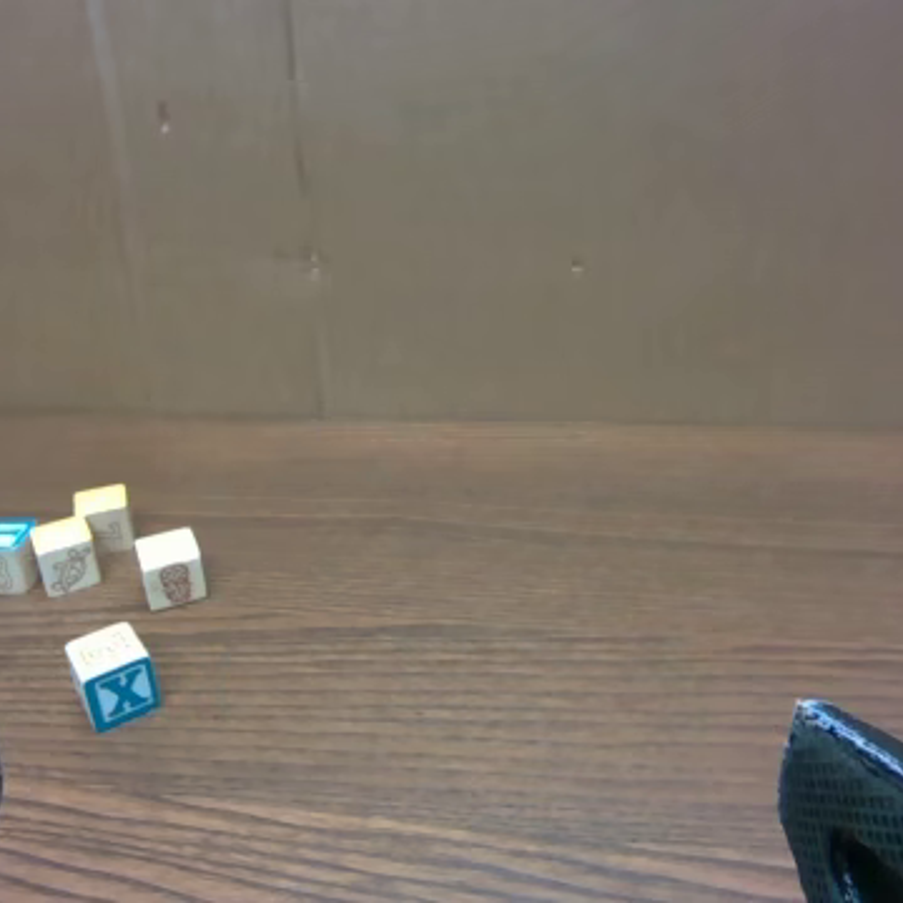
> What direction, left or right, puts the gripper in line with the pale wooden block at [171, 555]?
left
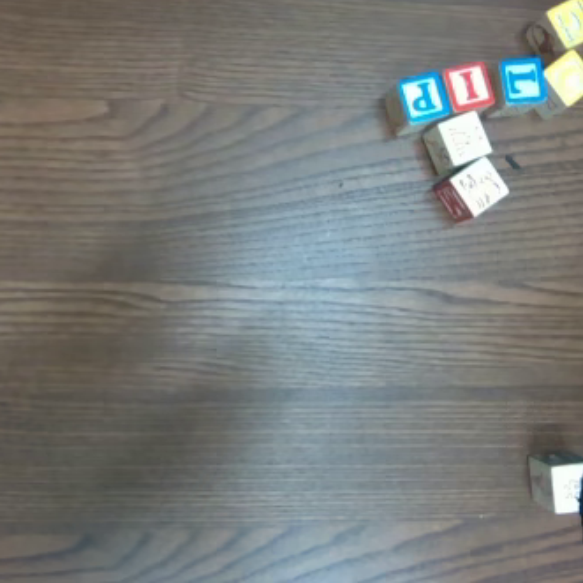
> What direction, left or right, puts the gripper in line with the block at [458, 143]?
right
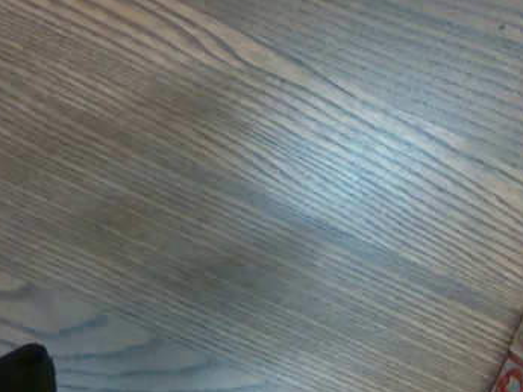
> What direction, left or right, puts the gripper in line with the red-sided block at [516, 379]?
right
